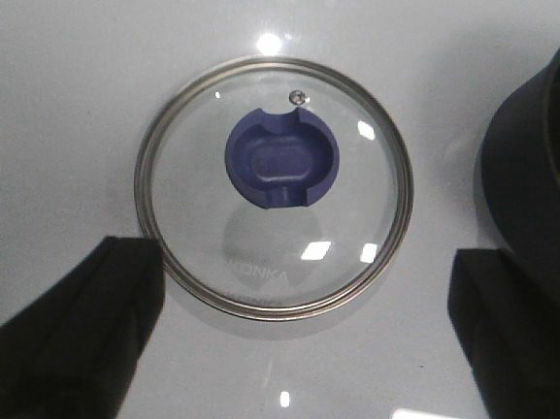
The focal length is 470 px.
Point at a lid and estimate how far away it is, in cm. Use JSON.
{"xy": [273, 183], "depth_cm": 25.4}
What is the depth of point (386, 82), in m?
0.337
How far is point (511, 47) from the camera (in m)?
0.356
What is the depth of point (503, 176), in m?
0.287
